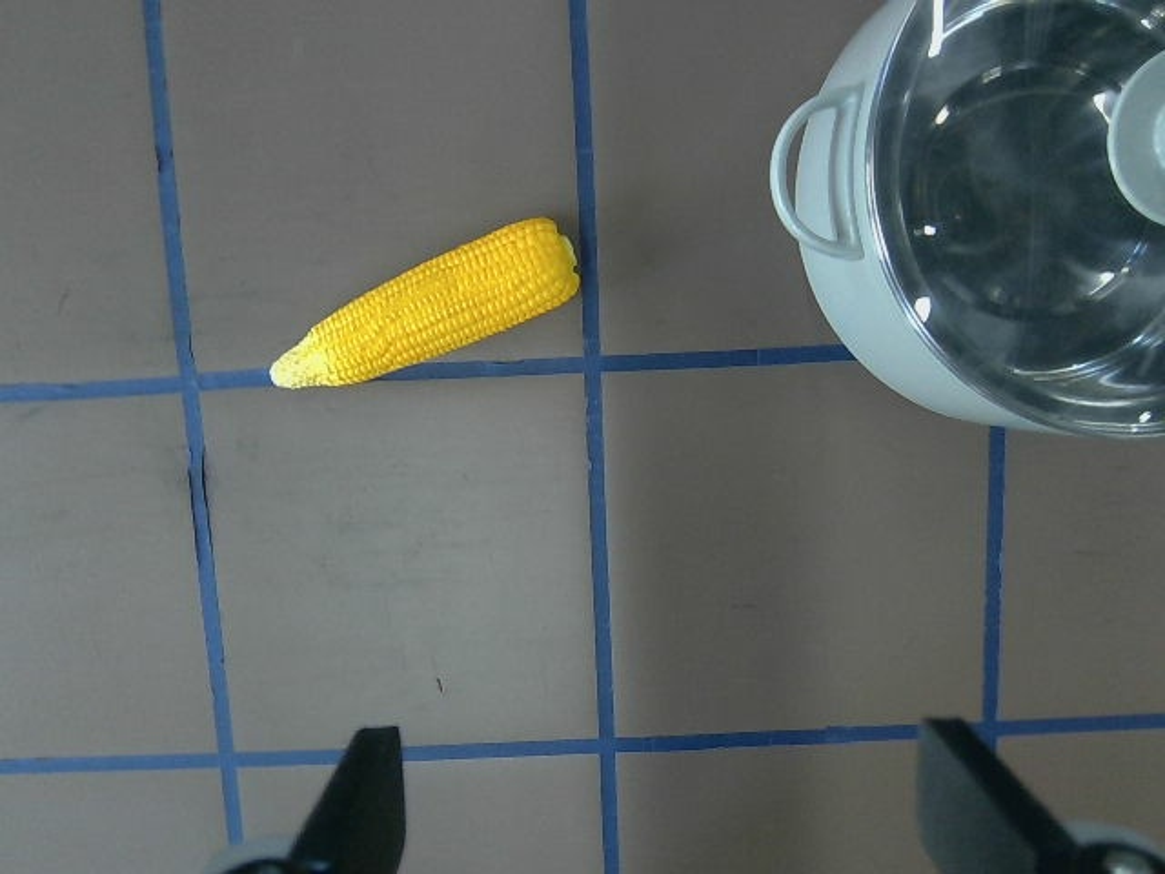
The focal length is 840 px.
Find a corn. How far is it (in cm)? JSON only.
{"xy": [499, 281], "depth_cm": 44.6}
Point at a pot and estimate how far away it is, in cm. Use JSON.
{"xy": [976, 213], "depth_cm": 43.5}
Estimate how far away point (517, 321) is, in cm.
46.6
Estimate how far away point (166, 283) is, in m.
0.493
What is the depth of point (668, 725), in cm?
52.9
